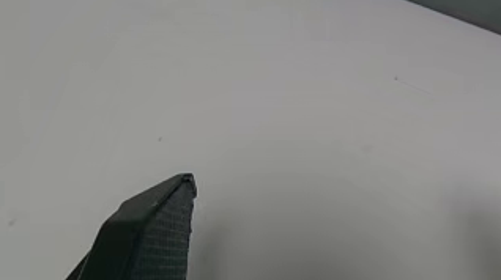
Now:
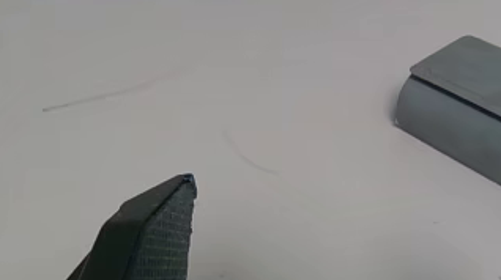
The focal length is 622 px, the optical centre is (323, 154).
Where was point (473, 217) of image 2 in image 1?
[373, 30]
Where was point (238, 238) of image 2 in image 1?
[134, 76]
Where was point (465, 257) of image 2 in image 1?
[363, 65]
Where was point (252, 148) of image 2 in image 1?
out of view
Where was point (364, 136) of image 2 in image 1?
out of view
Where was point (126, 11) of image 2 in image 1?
out of view
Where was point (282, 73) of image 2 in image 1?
out of view
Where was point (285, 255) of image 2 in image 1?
[181, 85]
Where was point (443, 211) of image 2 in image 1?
[343, 28]
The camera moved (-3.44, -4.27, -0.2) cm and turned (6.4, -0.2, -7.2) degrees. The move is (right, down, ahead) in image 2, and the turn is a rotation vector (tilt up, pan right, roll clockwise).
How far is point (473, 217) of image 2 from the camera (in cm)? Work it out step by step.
Match in image 1: (373, 30)
Lens distortion: small
With the camera's turn undone = (373, 30) rotated by (-6.4, 0.2, 7.2) degrees = (385, 108)
Disparity in y = 108 - 217 = -109 px
Pixels from centre = 108 - 154 = -46 px
Depth = (focal length * move down - pixels from centre * move ahead) / disparity = (622 * (-4.27) - (-46) * (-0.2)) / (-109) = (-2655.94 - 9.2) / (-109) = -2665.14 / (-109) = 24.5 cm
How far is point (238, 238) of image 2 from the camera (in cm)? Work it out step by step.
Match in image 1: (134, 76)
Lens distortion: small
With the camera's turn undone = (134, 76) rotated by (-6.4, 0.2, 7.2) degrees = (145, 123)
Disparity in y = 123 - 238 = -115 px
Pixels from centre = 123 - 154 = -31 px
Depth = (focal length * move down - pixels from centre * move ahead) / disparity = (622 * (-4.27) - (-31) * (-0.2)) / (-115) = (-2655.94 - 6.2) / (-115) = -2662.14 / (-115) = 23.1 cm
